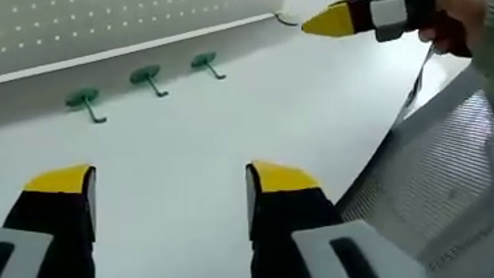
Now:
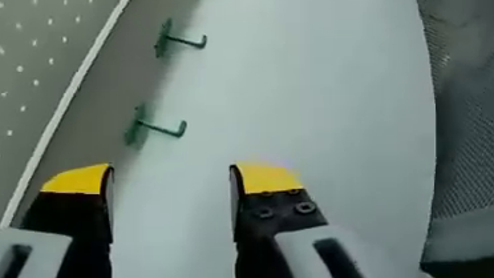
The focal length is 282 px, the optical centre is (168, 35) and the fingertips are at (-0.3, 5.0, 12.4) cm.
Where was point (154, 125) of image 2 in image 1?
[90, 107]
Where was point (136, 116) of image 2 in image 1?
[87, 94]
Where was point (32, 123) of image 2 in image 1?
[36, 54]
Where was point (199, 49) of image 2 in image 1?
[157, 97]
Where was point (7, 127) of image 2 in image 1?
[22, 41]
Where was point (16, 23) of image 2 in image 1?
out of view
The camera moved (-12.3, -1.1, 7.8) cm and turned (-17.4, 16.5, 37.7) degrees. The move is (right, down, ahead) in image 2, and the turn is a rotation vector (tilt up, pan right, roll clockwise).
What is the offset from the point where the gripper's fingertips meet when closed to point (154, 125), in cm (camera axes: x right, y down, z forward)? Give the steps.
In image 1: (90, 107)
Lens distortion: small
Without the rotation = (90, 107) rotated by (17.4, -16.5, -37.7) degrees = (44, 89)
Shift in x = 44 - 154 = -110 px
Pixels from centre = 44 - 168 = -124 px
Depth = (focal length * move right - pixels from centre * move ahead) / shift = (282 * (-12.3) - (-124) * 7.8) / (-110) = (-3468.6 - (-967.2)) / (-110) = -2501.4 / (-110) = 22.7 cm
Right of the camera ~ -1.1 cm
Down from the camera ~ 7.5 cm
Offset = (right, down, depth) - fingertips = (-1.1, 7.5, 22.7) - (-0.3, 5.0, 12.4) = (-0.8, 2.5, 10.3) cm
Between the fingers? no
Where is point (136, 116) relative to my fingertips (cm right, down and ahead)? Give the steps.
In image 1: (87, 94)
Lens distortion: small
Without the rotation = (87, 94) rotated by (17.4, -16.5, -37.7) degrees = (32, 81)
Shift in x = 32 - 136 = -104 px
Pixels from centre = 32 - 168 = -136 px
Depth = (focal length * move right - pixels from centre * move ahead) / shift = (282 * (-12.3) - (-136) * 7.8) / (-104) = (-3468.6 - (-1060.8)) / (-104) = -2407.8 / (-104) = 23.2 cm
Right of the camera ~ -2.8 cm
Down from the camera ~ 6.9 cm
Offset = (right, down, depth) - fingertips = (-2.8, 6.9, 23.2) - (-0.3, 5.0, 12.4) = (-2.5, 1.9, 10.8) cm
Between the fingers? no
